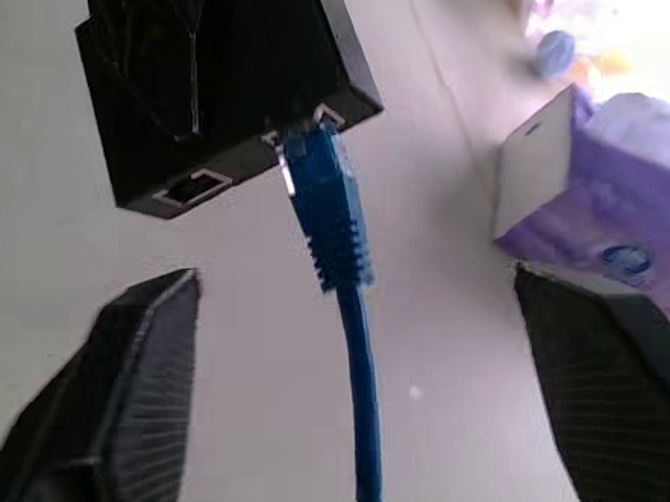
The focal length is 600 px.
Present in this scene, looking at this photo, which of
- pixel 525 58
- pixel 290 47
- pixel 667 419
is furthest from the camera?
pixel 525 58

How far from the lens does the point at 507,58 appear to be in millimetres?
504

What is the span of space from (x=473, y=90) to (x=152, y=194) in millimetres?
368

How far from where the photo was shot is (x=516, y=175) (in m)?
0.392

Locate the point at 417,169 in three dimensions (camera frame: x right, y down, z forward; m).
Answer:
(0.051, -0.051, 0.374)

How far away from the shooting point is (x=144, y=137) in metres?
0.130

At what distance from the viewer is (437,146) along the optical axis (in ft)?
1.296

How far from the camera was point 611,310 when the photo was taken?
0.250 feet

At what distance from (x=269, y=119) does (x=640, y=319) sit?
3.02 inches

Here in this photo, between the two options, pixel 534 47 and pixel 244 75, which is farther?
pixel 534 47

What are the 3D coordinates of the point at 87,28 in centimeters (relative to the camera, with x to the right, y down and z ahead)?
(-5.7, -5.2, 13.5)

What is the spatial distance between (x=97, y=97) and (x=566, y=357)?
0.112 meters

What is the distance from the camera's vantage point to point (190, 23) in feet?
0.389

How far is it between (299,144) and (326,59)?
0.056 ft

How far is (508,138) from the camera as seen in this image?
434mm

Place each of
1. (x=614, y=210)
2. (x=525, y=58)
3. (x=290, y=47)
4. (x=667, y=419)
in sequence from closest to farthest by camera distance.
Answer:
(x=667, y=419), (x=290, y=47), (x=614, y=210), (x=525, y=58)

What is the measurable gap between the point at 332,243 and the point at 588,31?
19.09 inches

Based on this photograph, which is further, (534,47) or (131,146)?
(534,47)

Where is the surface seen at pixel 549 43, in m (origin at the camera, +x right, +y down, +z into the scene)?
(0.177, -0.172, 0.503)

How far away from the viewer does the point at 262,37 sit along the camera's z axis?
0.395 ft

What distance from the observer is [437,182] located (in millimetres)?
377

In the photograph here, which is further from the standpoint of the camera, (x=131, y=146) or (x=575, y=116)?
(x=575, y=116)
